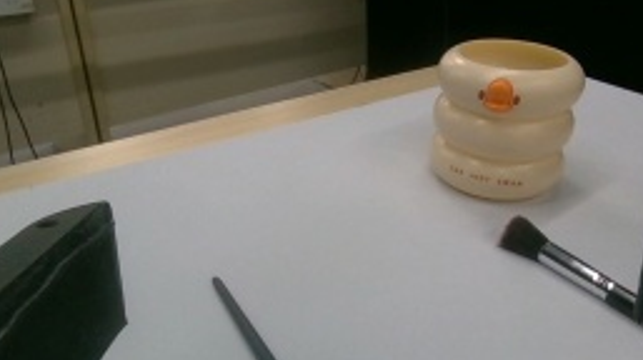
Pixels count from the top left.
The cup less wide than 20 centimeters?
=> Yes.
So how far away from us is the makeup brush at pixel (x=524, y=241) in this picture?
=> 34.0 centimeters.
